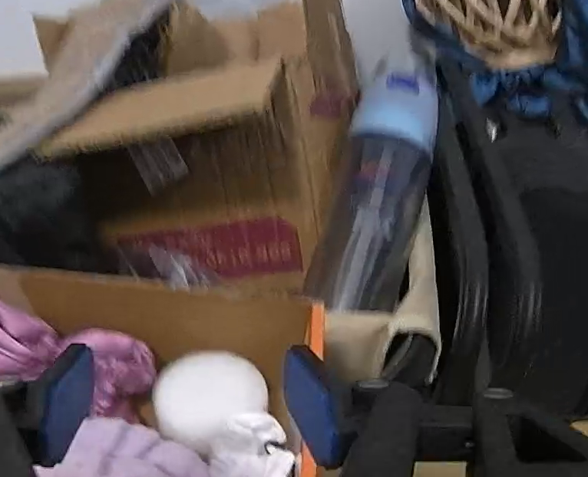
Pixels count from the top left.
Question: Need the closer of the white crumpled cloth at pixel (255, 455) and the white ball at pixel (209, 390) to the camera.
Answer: white crumpled cloth

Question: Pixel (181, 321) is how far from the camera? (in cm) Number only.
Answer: 30.5

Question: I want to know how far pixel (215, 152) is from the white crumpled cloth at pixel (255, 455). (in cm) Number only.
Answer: 26.1

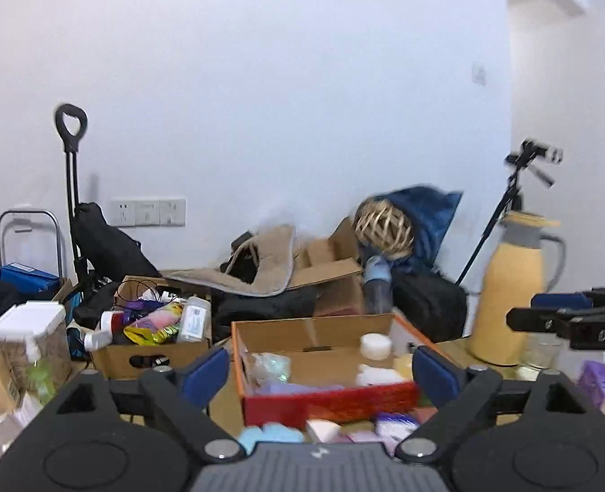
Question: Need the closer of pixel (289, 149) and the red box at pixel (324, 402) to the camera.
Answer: red box at pixel (324, 402)

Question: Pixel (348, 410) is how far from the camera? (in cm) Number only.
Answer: 41.2

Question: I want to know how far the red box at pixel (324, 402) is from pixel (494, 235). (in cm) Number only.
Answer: 132.9

